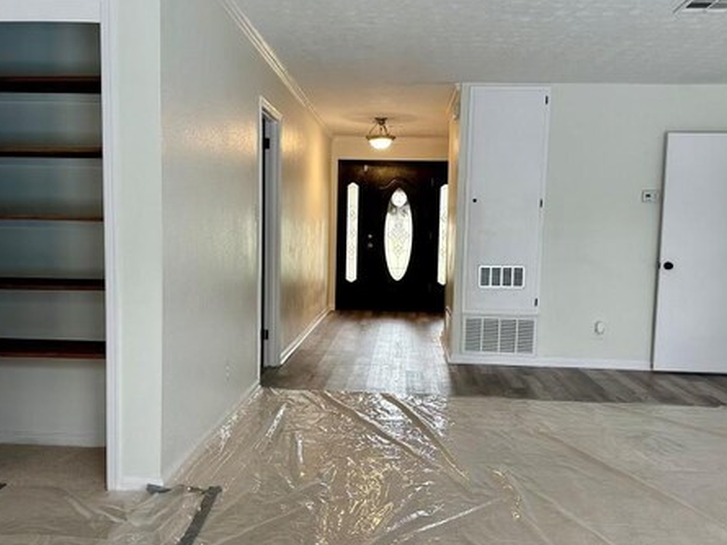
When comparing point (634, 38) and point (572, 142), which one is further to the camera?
point (572, 142)

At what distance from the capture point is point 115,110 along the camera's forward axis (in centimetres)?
287

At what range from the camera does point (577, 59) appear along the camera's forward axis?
510 cm

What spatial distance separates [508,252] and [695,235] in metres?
1.50

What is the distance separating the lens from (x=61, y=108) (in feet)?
11.5

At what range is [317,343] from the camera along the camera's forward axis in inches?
278

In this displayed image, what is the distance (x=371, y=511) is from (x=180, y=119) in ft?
6.16

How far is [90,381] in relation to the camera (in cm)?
355

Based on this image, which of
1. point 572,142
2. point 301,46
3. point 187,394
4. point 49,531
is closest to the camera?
point 49,531

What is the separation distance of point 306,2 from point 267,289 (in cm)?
251

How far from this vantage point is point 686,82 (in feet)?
19.0

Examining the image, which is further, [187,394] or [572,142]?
[572,142]

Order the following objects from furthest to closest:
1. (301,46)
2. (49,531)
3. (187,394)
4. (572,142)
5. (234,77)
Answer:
(572,142)
(301,46)
(234,77)
(187,394)
(49,531)

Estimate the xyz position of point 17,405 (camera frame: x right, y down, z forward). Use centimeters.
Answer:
(-181, 70, 358)

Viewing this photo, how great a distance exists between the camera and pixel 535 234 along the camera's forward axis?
5994 millimetres

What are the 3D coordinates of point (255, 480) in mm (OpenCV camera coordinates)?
(-482, 931, 3055)

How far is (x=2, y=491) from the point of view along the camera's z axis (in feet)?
9.38

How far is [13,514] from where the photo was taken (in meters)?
2.64

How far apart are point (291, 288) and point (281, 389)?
71.1 inches

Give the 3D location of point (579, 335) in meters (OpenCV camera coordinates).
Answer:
(1.87, 0.55, 6.04)

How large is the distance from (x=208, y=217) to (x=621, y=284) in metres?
3.88

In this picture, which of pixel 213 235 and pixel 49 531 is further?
pixel 213 235

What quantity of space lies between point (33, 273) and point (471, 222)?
3.60 m
